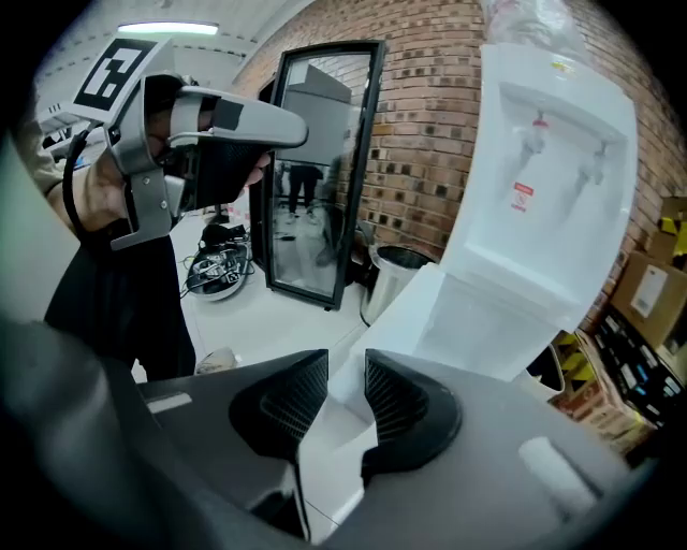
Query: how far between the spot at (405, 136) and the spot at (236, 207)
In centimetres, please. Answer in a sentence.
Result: My estimate is 155.3 cm.
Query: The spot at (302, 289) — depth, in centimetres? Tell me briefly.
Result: 70.8 cm.
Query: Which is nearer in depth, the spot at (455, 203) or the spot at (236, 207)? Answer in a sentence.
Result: The spot at (455, 203) is in front.
